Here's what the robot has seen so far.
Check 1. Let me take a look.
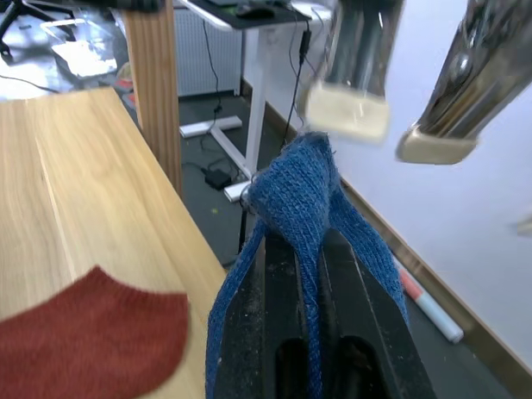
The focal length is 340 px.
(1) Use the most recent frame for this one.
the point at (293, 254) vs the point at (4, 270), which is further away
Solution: point at (4, 270)
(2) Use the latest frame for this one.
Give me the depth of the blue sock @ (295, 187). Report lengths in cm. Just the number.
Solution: 8.2
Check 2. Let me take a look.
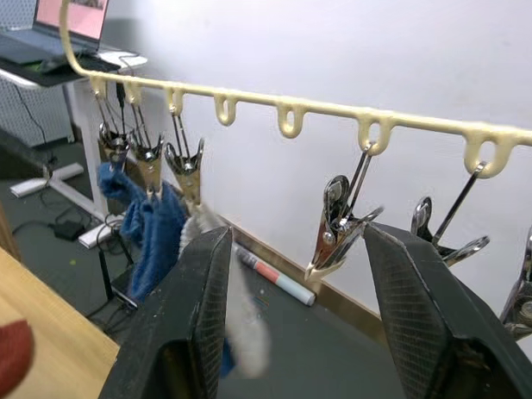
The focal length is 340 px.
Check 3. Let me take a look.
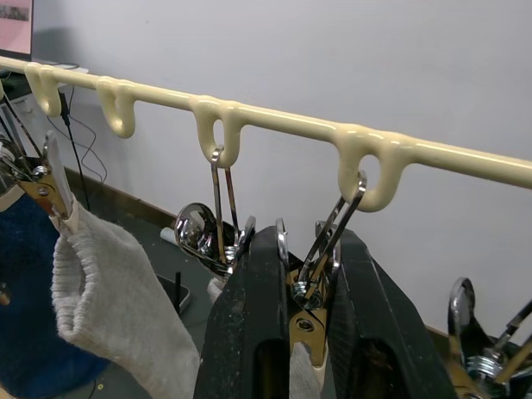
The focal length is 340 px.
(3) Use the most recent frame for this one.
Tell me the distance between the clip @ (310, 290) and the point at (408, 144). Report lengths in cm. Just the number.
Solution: 4.1
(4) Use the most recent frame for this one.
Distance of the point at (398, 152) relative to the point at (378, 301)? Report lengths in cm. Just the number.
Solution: 3.4
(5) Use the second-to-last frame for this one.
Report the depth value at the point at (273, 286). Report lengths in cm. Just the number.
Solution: 117.7
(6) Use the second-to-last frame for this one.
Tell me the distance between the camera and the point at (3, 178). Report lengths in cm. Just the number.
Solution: 14.3
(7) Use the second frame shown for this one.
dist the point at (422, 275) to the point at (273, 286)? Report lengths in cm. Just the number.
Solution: 114.4
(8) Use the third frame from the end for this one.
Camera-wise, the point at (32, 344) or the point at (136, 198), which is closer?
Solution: point at (32, 344)
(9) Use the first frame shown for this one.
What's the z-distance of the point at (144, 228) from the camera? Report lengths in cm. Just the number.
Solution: 29.7
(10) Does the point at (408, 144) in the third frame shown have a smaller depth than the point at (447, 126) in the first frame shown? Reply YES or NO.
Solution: YES
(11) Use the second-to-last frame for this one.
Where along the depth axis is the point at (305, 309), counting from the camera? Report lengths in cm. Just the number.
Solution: 112.1
